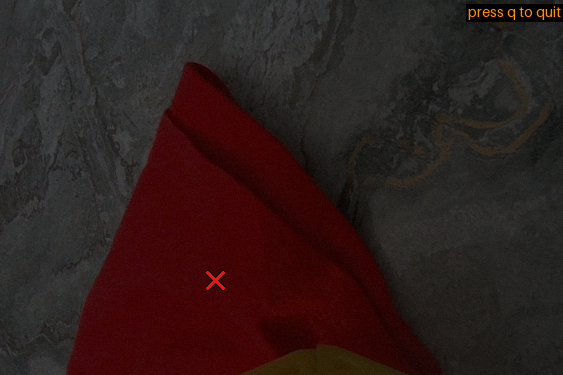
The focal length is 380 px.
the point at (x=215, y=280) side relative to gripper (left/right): left
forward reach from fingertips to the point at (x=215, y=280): 3.8 cm
